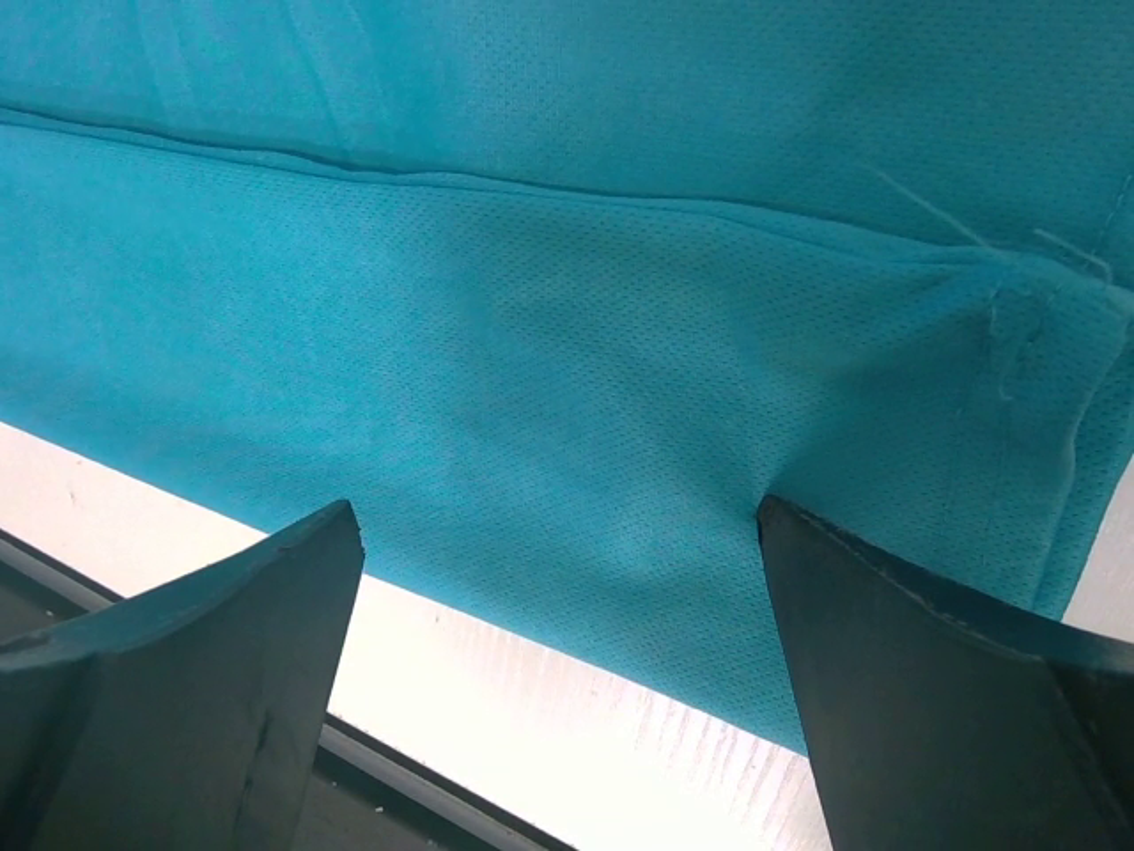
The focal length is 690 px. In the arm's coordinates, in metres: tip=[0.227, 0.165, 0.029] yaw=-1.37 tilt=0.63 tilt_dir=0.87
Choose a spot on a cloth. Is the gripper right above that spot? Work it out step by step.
Cloth: at (532, 320)
Going straight down, the gripper lands at: (589, 487)
Offset right in the picture ≈ -0.015 m
Offset up in the picture ≈ 0.038 m
Picture right, in the arm's axes = (cos(yaw), sin(yaw)) = (cos(-1.37), sin(-1.37)) = (0.199, -0.980)
Picture up, in the arm's axes = (-sin(yaw), cos(yaw)) = (0.980, 0.199)
Move = offset right · picture right + offset up · picture up = -0.015 · (0.199, -0.980) + 0.038 · (0.980, 0.199) = (0.034, 0.022) m
Target = tip + move = (0.227, 0.165) + (0.034, 0.022) = (0.261, 0.187) m
Length of the move = √(0.034² + 0.022²) = 0.040 m
Lined up (within 0.02 m)? 0.040 ≥ 0.02, so no
